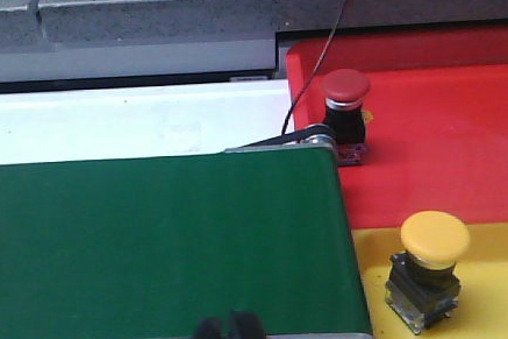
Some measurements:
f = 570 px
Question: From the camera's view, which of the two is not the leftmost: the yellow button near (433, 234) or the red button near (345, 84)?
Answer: The yellow button.

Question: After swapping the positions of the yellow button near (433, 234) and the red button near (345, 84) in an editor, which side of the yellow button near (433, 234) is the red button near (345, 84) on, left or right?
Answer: Right.

